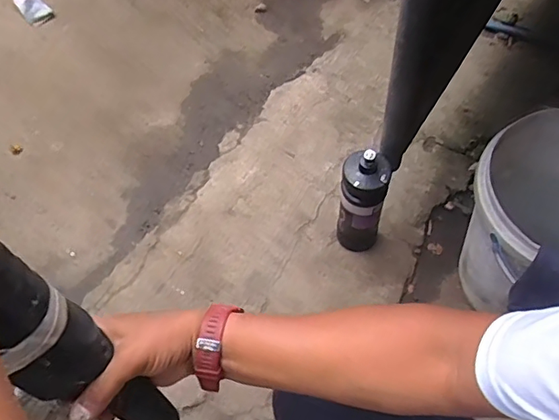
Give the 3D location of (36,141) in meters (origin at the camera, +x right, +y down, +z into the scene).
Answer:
(-0.538, -0.149, 1.217)

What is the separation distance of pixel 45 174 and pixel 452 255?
0.88m

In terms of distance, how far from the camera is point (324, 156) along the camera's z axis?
3.783ft

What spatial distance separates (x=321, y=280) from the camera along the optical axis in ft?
3.29

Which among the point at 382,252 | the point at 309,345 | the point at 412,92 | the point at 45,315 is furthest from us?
the point at 382,252

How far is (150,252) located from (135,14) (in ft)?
2.46

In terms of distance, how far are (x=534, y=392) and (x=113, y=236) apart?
35.98 inches

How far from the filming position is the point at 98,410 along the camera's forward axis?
0.43 metres

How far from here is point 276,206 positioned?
1.08m

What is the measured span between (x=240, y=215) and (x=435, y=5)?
58.0cm

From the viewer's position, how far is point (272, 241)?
3.428ft

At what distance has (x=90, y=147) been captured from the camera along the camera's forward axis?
1205 mm

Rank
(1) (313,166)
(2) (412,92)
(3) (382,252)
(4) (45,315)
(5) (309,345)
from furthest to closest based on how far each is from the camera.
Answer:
(1) (313,166) > (3) (382,252) > (2) (412,92) > (5) (309,345) > (4) (45,315)

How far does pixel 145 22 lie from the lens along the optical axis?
144.1cm

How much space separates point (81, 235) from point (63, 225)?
46mm

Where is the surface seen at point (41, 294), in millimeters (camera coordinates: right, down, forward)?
(-174, 63, 394)

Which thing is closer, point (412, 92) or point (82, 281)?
point (412, 92)

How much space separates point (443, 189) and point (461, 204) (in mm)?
50

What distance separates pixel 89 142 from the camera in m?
1.21

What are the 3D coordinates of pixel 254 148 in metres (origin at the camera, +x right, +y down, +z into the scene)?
(-0.054, -0.134, 1.156)

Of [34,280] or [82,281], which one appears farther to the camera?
[82,281]

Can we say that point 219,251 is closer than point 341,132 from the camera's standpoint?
Yes

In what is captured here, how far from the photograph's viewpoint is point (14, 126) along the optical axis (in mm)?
1248
